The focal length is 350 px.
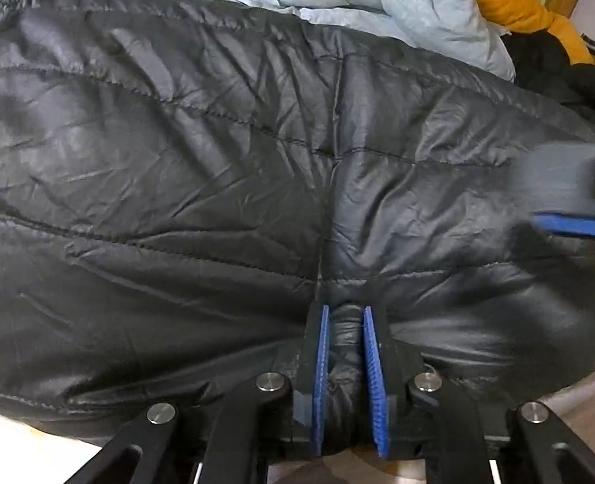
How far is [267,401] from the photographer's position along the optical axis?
0.07m

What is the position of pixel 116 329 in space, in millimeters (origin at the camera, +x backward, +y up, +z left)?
(-88, -25, 52)

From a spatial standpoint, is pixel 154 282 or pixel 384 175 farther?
pixel 384 175

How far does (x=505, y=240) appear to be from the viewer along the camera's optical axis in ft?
0.38

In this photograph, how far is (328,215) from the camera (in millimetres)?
124

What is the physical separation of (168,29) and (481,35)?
71.5cm

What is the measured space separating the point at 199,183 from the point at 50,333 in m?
0.06

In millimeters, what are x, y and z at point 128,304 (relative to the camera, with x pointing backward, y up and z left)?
(-92, -18, 49)

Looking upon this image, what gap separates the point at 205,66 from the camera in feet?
0.36

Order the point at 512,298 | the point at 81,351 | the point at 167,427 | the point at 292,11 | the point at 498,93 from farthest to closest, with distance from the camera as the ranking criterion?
1. the point at 292,11
2. the point at 498,93
3. the point at 512,298
4. the point at 81,351
5. the point at 167,427

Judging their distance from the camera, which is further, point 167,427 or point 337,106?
point 337,106

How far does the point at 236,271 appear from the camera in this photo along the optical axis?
0.345 ft

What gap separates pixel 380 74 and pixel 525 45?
903 mm

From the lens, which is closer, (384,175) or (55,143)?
(55,143)

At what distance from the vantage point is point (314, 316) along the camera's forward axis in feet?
0.34

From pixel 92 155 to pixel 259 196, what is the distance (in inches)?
2.19

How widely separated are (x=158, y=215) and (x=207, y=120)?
0.04 meters

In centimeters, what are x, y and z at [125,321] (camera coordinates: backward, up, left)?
(-9.0, -2.3, 4.9)

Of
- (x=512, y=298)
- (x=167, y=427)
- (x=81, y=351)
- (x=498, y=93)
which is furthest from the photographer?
(x=498, y=93)

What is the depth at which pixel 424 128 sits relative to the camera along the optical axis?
0.13 meters

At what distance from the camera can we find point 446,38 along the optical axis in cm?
56.6

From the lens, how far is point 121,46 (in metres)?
0.10

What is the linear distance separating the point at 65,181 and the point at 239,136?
5.9 centimetres
